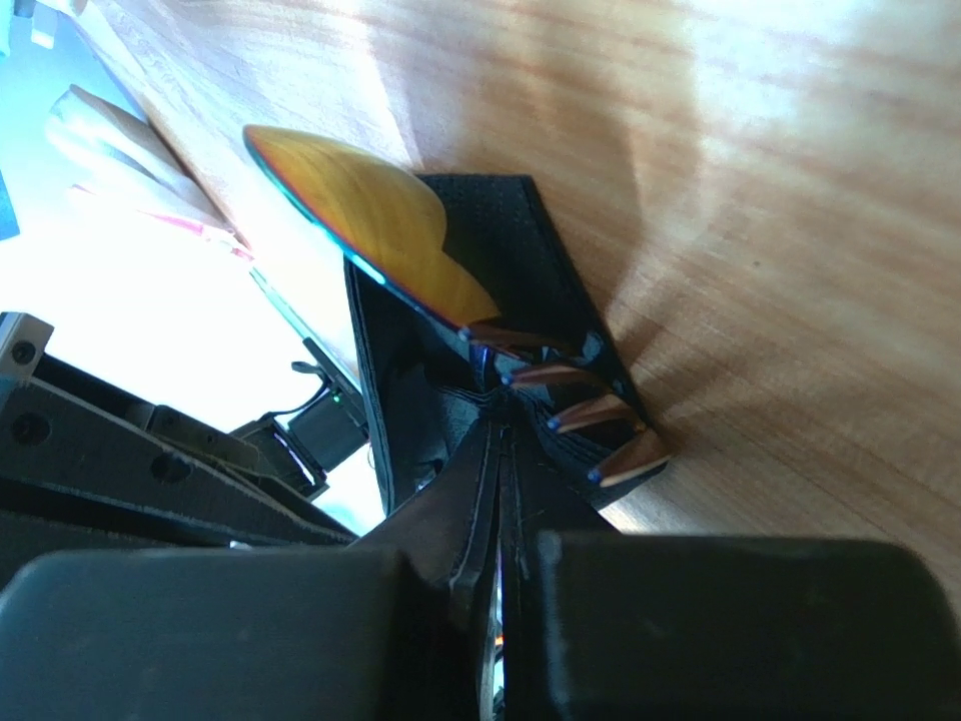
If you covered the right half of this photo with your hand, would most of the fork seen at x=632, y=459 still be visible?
no
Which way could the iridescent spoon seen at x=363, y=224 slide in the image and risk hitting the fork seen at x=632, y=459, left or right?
right
